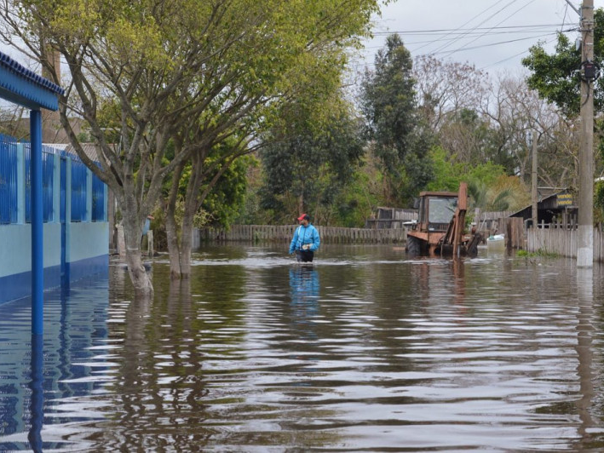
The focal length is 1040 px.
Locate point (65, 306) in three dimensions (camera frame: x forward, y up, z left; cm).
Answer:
(1887, -146, 429)

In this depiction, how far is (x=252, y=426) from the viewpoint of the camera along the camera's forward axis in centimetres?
782

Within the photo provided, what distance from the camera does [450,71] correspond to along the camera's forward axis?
79.3m

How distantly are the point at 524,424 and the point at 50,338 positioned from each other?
25.4 feet

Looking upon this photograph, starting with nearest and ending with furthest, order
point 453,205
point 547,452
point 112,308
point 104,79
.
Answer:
point 547,452, point 112,308, point 104,79, point 453,205

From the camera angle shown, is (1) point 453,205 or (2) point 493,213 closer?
(1) point 453,205

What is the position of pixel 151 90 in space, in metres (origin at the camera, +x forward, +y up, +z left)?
(20.18, 2.63, 2.92)

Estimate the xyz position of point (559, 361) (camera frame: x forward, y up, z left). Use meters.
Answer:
(11.34, -1.47, -2.81)

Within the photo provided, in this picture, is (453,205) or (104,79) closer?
(104,79)

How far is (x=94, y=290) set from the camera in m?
23.1

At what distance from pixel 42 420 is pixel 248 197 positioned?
226ft

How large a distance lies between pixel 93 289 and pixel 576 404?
651 inches

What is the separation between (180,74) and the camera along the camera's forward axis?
19.7 m

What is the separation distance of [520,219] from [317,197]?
16.8 metres

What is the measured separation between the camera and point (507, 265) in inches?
1425

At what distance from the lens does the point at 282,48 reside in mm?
20864

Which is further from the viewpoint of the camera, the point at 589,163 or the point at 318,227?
the point at 318,227

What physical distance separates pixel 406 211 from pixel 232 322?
2254 inches

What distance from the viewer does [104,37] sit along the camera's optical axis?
19.5 m

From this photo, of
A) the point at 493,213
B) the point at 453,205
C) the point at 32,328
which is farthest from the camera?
the point at 493,213

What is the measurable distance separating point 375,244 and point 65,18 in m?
49.7

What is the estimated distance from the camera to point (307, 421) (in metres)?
7.97

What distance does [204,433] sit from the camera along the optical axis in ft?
24.7
